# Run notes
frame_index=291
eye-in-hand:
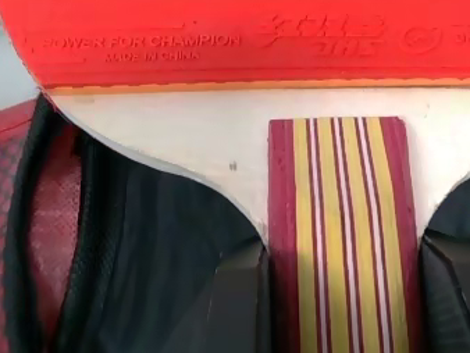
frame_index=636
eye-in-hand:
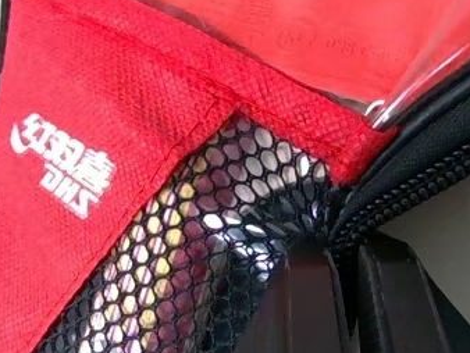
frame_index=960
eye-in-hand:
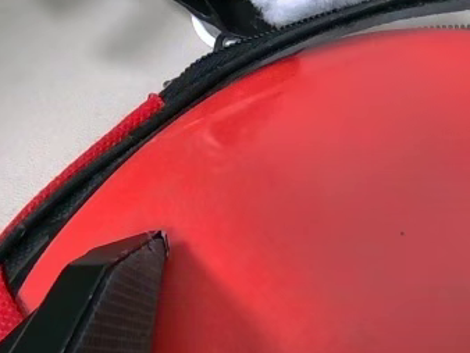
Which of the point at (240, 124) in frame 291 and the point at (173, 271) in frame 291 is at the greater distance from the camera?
The point at (173, 271) in frame 291 is deeper.
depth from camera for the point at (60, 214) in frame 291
I'd say 15.6 centimetres.
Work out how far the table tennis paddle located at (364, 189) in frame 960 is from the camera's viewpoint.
Its depth is about 10.6 centimetres.
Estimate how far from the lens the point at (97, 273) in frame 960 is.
The depth is 7.9 centimetres.
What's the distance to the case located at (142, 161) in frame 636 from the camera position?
It's roughly 11.1 centimetres from the lens.
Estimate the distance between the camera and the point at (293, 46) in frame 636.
10.6 centimetres.
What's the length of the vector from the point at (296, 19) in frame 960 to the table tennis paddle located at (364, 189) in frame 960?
About 5.7 centimetres, straight-line.
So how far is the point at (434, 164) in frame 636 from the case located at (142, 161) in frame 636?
Somewhere around 5.8 centimetres.
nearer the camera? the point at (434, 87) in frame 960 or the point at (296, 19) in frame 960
Going with the point at (434, 87) in frame 960.
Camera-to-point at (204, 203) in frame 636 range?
I'd say 10.4 centimetres.
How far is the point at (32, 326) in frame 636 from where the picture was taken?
Approximately 12.7 centimetres.
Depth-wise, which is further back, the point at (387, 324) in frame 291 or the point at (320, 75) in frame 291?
The point at (320, 75) in frame 291.
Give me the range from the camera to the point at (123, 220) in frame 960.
About 10.9 centimetres from the camera.
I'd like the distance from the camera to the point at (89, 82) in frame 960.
I'd say 16.4 centimetres.
